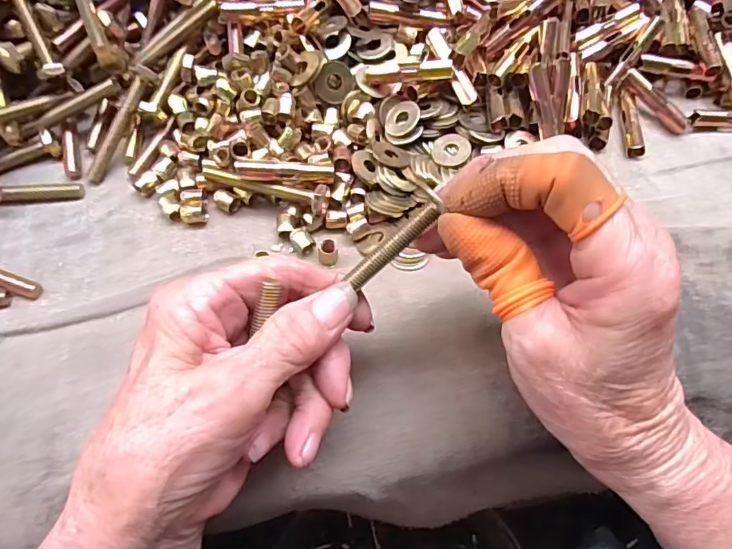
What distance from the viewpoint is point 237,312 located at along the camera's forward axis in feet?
0.590

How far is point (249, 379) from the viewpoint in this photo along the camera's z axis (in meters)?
0.155

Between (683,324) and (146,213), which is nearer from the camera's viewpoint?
(683,324)

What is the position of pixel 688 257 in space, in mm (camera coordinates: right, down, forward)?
(168, -9, 247)

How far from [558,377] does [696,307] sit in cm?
13.6

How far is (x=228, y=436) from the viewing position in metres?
0.152

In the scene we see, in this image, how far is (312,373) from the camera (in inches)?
7.39

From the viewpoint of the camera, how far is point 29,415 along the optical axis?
220mm

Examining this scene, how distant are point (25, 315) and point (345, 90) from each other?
19.3cm

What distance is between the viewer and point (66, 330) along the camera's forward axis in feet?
0.782

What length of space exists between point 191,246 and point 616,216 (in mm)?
201

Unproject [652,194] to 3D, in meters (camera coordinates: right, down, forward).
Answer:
(0.163, -0.045, 0.270)

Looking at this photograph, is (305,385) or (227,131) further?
(227,131)

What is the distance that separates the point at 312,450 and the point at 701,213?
0.236 meters

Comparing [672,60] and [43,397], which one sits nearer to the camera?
[43,397]

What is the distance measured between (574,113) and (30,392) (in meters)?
0.304

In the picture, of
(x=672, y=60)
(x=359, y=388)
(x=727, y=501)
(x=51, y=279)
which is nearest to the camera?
(x=727, y=501)

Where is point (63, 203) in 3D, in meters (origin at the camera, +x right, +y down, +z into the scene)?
(-0.156, -0.037, 0.268)

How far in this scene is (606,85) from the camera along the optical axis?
297mm

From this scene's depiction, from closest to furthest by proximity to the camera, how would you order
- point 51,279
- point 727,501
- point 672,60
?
point 727,501, point 51,279, point 672,60

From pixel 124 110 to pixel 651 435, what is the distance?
283mm

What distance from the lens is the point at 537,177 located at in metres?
0.141

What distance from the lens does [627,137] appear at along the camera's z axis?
0.920 ft
